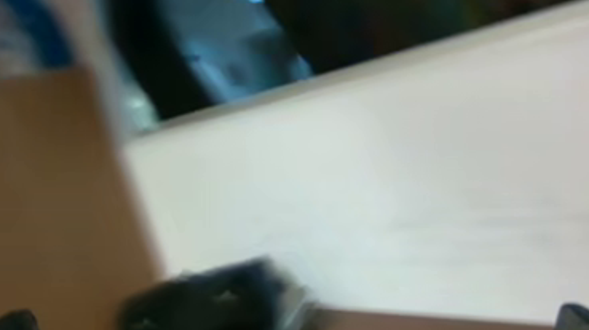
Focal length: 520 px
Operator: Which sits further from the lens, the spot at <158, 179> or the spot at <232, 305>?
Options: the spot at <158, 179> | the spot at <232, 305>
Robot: the spot at <158, 179>
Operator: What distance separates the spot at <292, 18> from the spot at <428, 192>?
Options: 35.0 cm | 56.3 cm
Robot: 35.0 cm
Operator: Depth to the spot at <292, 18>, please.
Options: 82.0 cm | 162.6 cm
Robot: 82.0 cm
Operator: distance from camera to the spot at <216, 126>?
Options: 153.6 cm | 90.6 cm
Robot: 90.6 cm
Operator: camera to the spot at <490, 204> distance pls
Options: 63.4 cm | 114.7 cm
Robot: 63.4 cm
